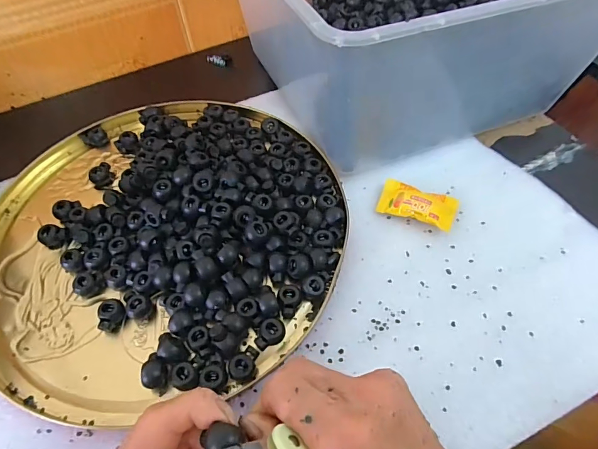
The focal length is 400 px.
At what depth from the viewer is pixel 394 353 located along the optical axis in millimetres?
268

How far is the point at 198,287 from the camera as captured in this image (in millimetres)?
278

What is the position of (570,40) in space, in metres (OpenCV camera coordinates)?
(0.230, -0.156, 0.339)

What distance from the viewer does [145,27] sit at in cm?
46.1

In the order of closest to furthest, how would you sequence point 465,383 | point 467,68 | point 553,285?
point 465,383 → point 553,285 → point 467,68

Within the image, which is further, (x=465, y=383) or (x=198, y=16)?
(x=198, y=16)

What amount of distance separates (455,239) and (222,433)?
22.3 centimetres

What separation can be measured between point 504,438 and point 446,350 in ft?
0.187

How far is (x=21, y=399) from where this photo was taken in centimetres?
26.0

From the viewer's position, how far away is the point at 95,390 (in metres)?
0.262

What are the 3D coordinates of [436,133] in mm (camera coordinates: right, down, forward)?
(131, -87, 381)

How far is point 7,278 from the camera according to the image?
31.0 cm

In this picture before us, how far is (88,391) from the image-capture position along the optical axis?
10.29 inches

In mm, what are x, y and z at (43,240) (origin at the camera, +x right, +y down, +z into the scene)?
(-208, 13, 322)

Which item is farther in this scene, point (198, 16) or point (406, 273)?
point (198, 16)

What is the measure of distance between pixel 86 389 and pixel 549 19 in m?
0.445

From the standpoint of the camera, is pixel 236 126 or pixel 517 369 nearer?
pixel 517 369

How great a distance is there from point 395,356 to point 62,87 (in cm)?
47.2

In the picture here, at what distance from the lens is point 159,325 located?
0.935 feet

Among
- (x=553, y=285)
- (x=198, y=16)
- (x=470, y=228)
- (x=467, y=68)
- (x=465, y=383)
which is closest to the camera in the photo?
(x=465, y=383)

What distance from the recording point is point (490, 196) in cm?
33.4

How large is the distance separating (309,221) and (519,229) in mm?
163

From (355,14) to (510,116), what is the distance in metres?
0.192
